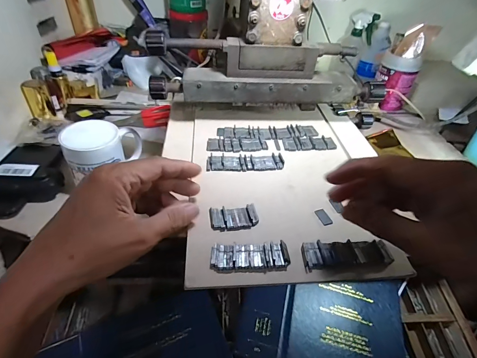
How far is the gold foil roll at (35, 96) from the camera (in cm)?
56.2
